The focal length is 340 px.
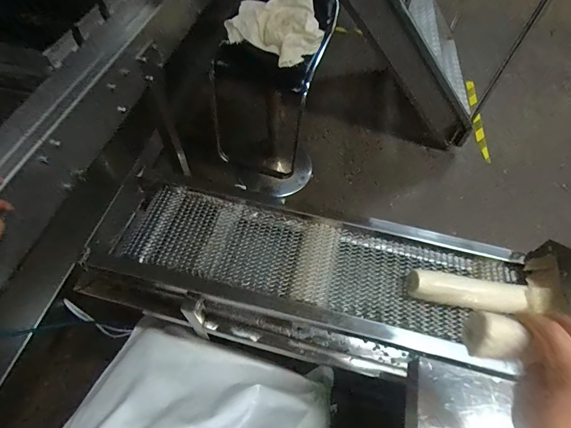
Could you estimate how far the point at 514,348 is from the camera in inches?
12.01

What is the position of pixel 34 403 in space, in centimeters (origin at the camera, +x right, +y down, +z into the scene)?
(-78.4, 59.4, 106.2)

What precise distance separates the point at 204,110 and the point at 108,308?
712 mm

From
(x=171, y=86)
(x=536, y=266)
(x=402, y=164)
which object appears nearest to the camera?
(x=536, y=266)

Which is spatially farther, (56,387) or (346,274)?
(56,387)

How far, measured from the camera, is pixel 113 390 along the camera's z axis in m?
0.564

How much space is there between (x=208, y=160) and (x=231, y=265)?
0.887 meters

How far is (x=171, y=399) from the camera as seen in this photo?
568 mm

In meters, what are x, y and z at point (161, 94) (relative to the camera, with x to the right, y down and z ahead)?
(-0.371, -0.359, 1.015)

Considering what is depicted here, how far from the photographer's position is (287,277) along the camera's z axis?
556mm

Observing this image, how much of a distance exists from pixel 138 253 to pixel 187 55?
0.613m

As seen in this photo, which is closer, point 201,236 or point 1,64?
point 201,236

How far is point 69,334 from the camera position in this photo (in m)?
1.065

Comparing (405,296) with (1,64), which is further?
(1,64)

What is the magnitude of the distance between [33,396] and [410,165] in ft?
6.287

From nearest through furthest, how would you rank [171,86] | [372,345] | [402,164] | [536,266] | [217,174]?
[536,266], [372,345], [171,86], [217,174], [402,164]

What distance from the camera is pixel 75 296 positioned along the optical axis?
100.4 centimetres

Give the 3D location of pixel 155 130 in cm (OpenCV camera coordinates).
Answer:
(-41.3, -26.5, 107.4)

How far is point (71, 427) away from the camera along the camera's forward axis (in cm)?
51.5

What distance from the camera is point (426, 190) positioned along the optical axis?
197.0 centimetres

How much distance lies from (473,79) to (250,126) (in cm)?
170.4

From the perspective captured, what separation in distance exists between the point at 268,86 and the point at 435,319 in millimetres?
972

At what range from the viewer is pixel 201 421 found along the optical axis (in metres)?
0.538
